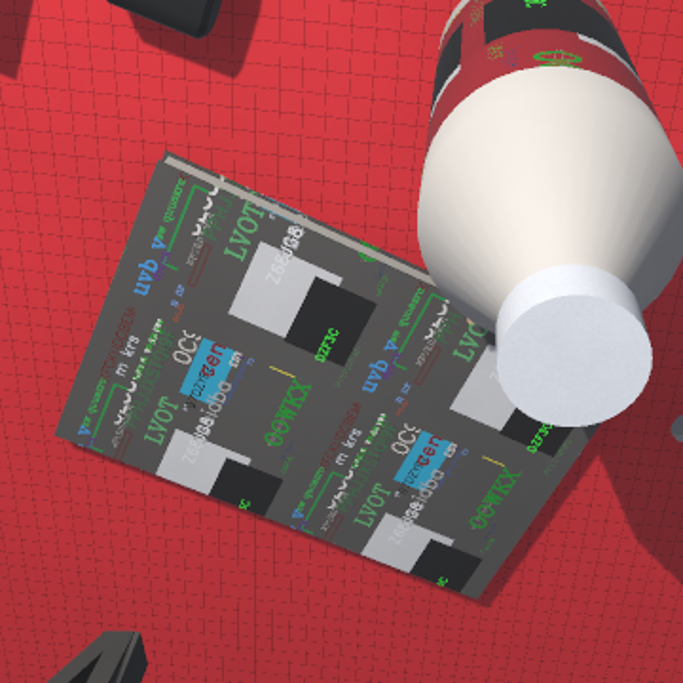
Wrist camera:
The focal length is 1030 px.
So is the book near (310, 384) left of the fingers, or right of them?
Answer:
The side of the gripper that the book near (310, 384) is on is the left.
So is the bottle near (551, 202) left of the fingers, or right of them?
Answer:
The side of the gripper that the bottle near (551, 202) is on is the right.
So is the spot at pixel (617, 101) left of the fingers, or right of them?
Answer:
The side of the gripper that the spot at pixel (617, 101) is on is the right.
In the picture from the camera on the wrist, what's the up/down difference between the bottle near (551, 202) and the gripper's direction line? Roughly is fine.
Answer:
Viewed through the wrist-mounted camera, the bottle near (551, 202) is displaced vertically from the gripper's boresight by 0.03 meters up.
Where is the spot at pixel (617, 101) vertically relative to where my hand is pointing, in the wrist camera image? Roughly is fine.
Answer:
In the gripper's frame, the spot at pixel (617, 101)'s up/down displacement from the approach line is 0.04 meters up.
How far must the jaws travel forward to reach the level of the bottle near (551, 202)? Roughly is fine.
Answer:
The approach-axis offset between the TCP and the bottle near (551, 202) is 0.10 meters.
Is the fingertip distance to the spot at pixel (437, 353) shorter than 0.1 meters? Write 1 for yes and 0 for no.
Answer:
0
